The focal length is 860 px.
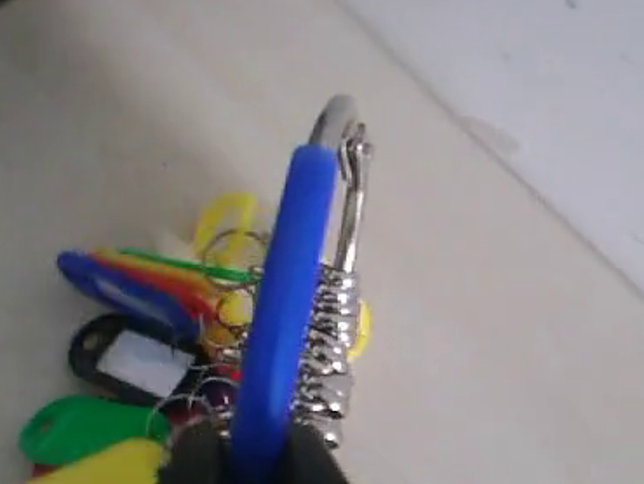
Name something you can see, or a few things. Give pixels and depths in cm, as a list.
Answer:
- tags (93, 472): 20.8 cm

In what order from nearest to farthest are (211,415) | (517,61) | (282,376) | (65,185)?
1. (282,376)
2. (211,415)
3. (65,185)
4. (517,61)

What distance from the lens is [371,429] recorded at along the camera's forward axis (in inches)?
10.10

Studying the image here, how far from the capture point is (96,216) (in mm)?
257

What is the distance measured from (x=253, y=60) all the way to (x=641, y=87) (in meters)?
0.123

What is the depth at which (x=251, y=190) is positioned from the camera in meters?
0.276

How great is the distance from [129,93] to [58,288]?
0.232 ft

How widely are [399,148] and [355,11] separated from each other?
5.6 centimetres

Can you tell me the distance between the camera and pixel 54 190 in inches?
10.10

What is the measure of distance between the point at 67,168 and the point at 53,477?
97 mm

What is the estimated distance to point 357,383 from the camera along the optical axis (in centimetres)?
26.1

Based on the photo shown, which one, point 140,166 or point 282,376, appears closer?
point 282,376

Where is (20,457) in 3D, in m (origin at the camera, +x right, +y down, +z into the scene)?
(-0.081, 0.058, 0.225)

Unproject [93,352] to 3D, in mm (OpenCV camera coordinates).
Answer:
(-62, 30, 229)

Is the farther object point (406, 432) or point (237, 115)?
point (237, 115)

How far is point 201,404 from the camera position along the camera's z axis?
0.223 metres

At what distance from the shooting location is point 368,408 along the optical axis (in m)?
0.259

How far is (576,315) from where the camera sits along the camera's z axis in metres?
0.293
